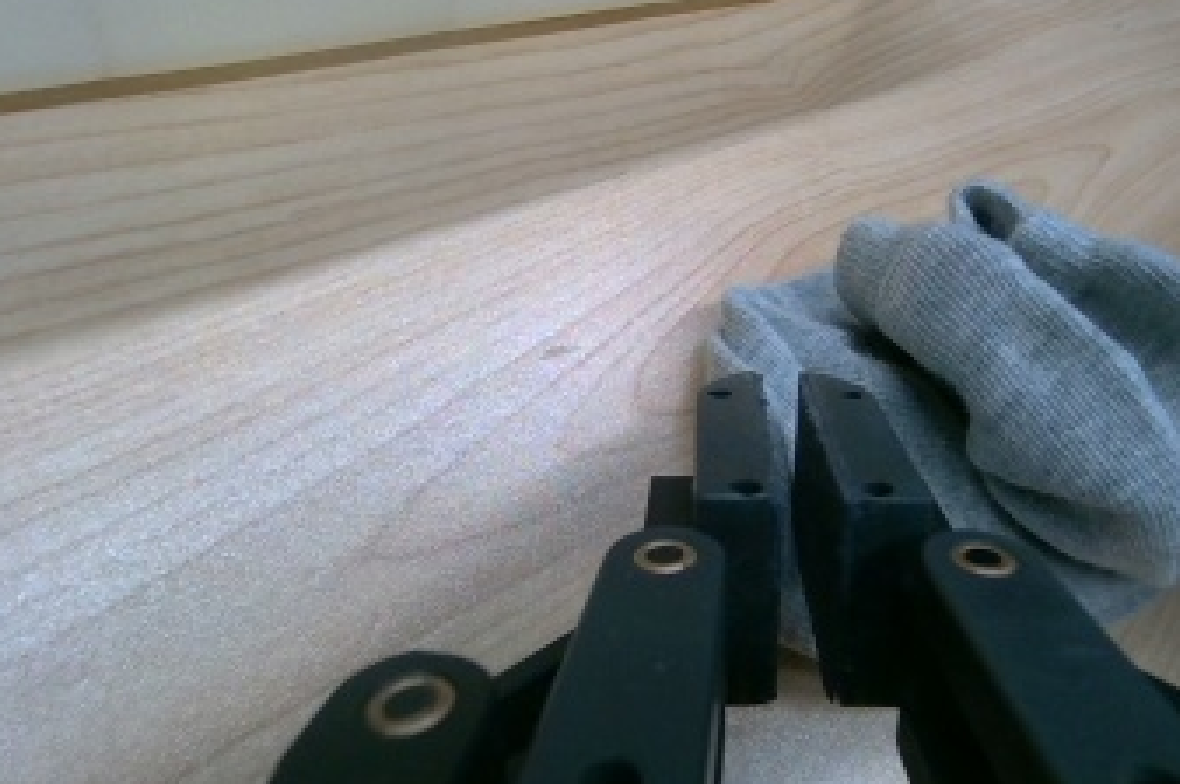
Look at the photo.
Can you estimate how long the grey sock at pixel (1073, 439) is?
Options: 0.9 inches | 1.4 inches | 0.6 inches | 2.2 inches

2.2 inches

What's the grey sock at pixel (1073, 439)'s width?
Options: 0.2 inches | 0.8 inches | 0.4 inches

0.8 inches

Straight-line distance, the grey sock at pixel (1073, 439) to the grey knitted cloth at pixel (1118, 432)?

0.2 inches

From where this photo was taken, how far away is the grey sock at pixel (1073, 439)?
Options: 5.5 inches | 2.5 inches | 3.7 inches | 1.7 inches

3.7 inches

camera to the grey knitted cloth distance pls
Options: 3.7 inches | 7.1 inches | 1.9 inches | 1.0 inches

3.7 inches

